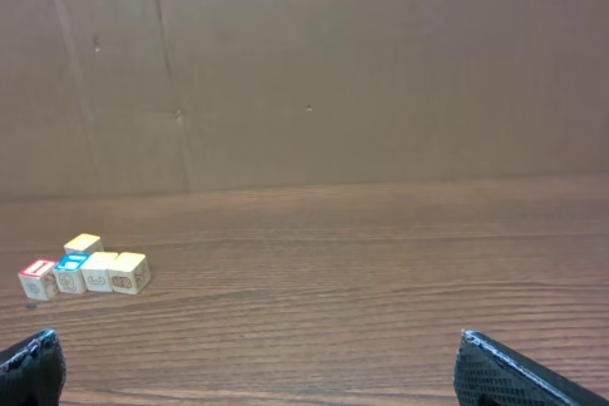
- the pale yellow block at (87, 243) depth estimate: 0.465m.
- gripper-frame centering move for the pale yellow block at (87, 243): Left 0.197m; down 0.163m.
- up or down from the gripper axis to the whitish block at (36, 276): Down.
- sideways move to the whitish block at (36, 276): Left 0.227m.
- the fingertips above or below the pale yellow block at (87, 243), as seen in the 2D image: Below.
